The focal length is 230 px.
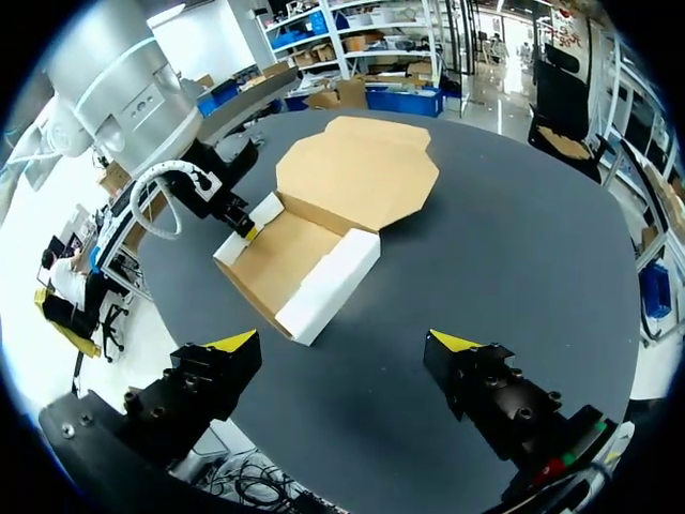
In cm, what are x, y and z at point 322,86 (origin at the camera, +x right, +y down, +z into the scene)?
(-28.2, -216.0, 224.0)

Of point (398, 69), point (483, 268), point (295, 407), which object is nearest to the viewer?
point (295, 407)

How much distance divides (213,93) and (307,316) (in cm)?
229.9

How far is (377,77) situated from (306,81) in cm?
130.0

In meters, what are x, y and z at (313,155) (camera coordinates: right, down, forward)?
(-0.052, -0.165, 0.338)

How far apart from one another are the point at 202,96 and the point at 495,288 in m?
2.541

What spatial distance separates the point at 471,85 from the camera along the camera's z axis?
2.121 m

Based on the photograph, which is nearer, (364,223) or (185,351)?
(185,351)

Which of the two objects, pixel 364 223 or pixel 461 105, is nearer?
pixel 364 223

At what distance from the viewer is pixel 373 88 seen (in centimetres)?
199.6

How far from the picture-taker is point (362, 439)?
0.167m

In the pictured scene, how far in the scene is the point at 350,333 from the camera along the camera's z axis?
232 millimetres

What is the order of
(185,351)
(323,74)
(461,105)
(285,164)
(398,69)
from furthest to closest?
1. (323,74)
2. (398,69)
3. (461,105)
4. (285,164)
5. (185,351)

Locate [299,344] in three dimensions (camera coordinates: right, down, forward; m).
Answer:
(-0.052, 0.097, 0.237)

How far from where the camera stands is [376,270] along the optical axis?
266 mm

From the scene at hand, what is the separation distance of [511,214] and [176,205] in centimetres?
79.4

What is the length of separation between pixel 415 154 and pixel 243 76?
136.99 inches

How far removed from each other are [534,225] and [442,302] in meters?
0.198

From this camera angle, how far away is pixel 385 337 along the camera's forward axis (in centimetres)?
22.1

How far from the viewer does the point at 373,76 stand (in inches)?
80.53

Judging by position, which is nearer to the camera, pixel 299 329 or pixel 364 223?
pixel 299 329

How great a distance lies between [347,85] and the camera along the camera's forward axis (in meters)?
1.826

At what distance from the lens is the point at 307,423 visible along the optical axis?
0.186m
